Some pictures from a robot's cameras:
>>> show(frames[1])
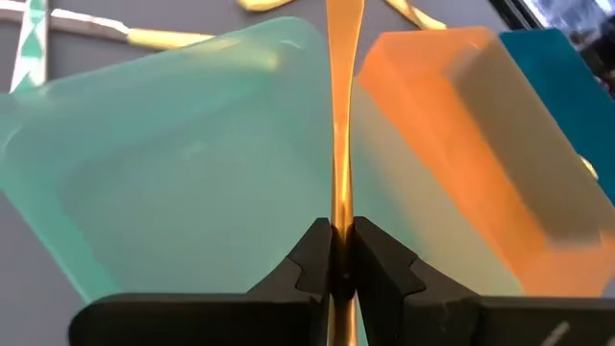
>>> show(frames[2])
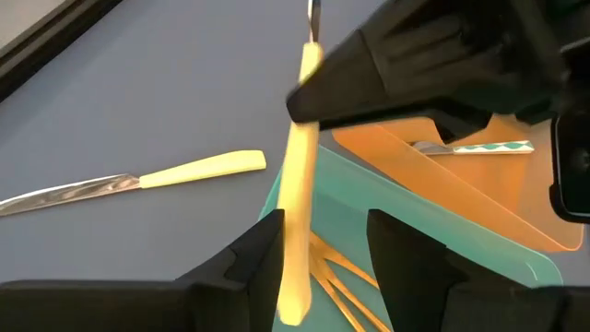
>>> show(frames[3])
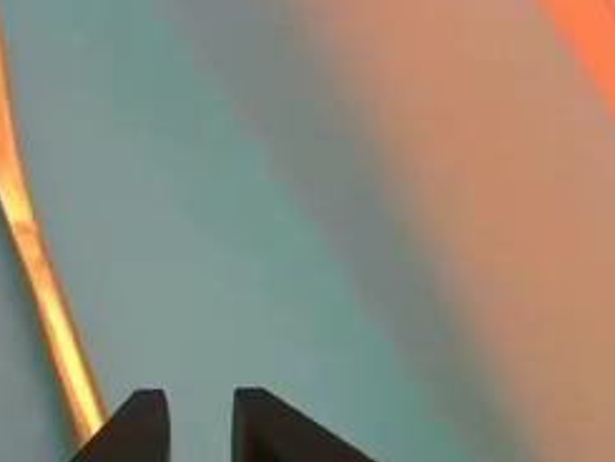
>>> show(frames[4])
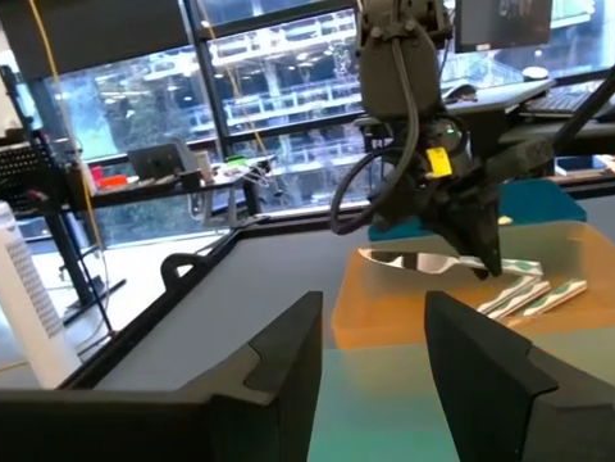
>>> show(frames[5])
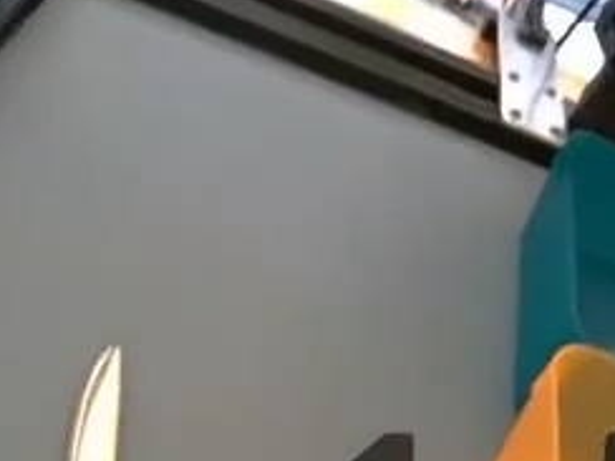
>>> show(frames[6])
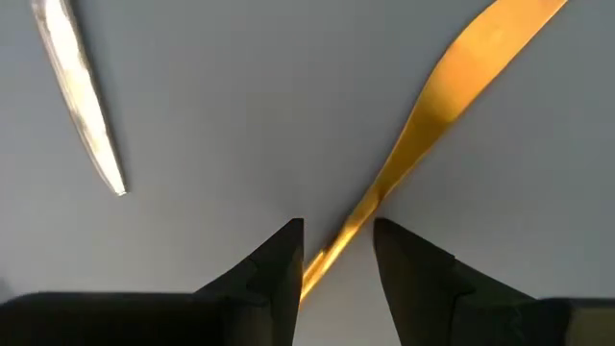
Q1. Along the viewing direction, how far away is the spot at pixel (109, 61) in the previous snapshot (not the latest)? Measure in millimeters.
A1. 472

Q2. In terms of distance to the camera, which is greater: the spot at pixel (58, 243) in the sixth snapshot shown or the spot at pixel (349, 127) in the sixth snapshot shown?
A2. spot at pixel (58, 243) in the sixth snapshot shown

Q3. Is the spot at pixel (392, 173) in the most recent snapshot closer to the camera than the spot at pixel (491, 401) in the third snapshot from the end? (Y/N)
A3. N

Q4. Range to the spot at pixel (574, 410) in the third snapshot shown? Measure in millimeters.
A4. 247

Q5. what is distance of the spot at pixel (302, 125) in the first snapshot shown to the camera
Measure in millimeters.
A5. 257

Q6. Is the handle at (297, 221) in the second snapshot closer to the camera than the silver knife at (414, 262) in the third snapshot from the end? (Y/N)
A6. Y

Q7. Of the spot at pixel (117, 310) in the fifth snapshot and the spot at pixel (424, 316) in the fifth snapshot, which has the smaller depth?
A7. spot at pixel (117, 310) in the fifth snapshot

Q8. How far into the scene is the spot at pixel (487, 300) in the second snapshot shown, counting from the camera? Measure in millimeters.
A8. 49

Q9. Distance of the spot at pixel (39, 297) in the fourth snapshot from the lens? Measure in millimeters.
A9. 1760

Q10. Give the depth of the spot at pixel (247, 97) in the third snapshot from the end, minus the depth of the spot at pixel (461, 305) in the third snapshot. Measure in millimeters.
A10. 3216

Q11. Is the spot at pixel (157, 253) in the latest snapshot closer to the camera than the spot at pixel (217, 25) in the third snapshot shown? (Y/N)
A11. Y

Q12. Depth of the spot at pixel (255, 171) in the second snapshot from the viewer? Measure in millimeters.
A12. 284

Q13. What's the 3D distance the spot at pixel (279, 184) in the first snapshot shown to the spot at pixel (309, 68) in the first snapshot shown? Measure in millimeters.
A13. 89

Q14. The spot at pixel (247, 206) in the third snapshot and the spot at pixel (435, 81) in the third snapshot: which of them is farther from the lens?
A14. spot at pixel (435, 81) in the third snapshot

